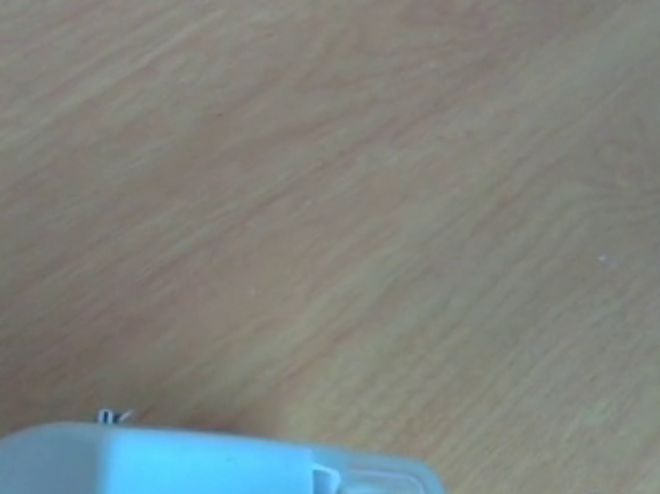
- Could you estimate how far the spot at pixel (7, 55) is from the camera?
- roughly 317mm
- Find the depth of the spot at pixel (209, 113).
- roughly 332mm
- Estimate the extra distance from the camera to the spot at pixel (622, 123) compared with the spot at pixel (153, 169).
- roughly 74mm
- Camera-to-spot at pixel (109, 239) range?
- roughly 298mm
